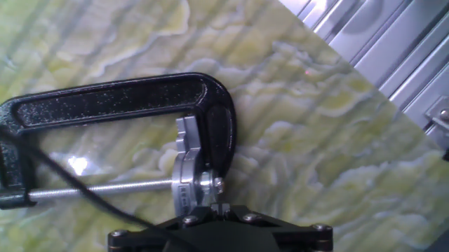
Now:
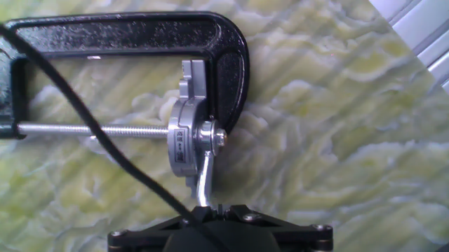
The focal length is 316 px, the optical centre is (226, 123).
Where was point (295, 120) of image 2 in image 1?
[282, 156]
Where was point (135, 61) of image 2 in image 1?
[132, 121]
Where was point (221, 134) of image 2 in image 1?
[219, 183]
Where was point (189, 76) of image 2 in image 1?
[184, 132]
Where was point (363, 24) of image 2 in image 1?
[328, 67]
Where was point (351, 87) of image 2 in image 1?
[326, 122]
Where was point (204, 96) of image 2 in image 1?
[199, 148]
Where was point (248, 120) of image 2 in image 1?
[240, 161]
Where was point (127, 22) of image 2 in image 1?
[121, 89]
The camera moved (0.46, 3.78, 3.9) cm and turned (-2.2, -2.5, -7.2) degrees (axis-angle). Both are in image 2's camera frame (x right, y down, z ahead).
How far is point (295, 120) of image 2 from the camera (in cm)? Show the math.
Match in image 1: (282, 156)
Lens distortion: small
Corrected for the turn = (282, 156) rotated by (2.2, 2.5, 7.2) degrees = (292, 152)
Disparity in y = 152 - 120 = 32 px
Pixels from centre = 152 - 123 = 29 px
Depth = (focal length * move down - pixels from centre * move ahead) / disparity = (316 * 3.78 - 29 * 3.9) / 32 = (1194.48 - 113.1) / 32 = 1081.38 / 32 = 33.8 cm
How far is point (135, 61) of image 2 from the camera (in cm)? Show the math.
Match in image 1: (132, 121)
Lens distortion: small
Corrected for the turn = (132, 121) rotated by (2.2, 2.5, 7.2) degrees = (148, 98)
Disparity in y = 98 - 61 = 37 px
Pixels from centre = 98 - 123 = -25 px
Depth = (focal length * move down - pixels from centre * move ahead) / disparity = (316 * 3.78 - (-25) * 3.9) / 37 = (1194.48 - (-97.5)) / 37 = 1291.98 / 37 = 34.9 cm
